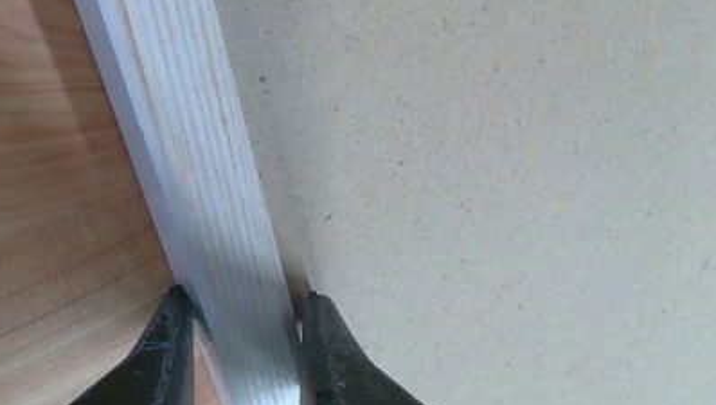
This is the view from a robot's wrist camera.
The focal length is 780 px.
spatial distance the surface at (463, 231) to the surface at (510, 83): 0.033m
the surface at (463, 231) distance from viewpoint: 0.172m
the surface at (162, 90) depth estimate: 0.114m
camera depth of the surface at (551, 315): 0.202m
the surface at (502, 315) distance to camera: 0.193m
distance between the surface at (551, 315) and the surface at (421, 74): 0.084m
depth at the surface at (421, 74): 0.147m
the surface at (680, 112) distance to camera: 0.189m
